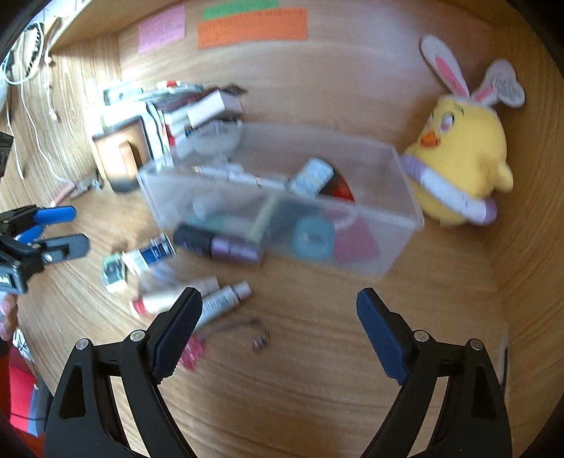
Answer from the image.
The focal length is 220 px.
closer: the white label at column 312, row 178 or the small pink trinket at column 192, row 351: The small pink trinket.
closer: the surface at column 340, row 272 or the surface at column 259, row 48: The surface at column 340, row 272.
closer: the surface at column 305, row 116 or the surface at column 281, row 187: The surface at column 281, row 187.
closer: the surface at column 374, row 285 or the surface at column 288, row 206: The surface at column 288, row 206.
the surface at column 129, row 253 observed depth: 17.1 centimetres.
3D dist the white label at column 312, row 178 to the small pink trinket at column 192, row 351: 18.2 centimetres.
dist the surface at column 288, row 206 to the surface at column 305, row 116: 25.6 centimetres.
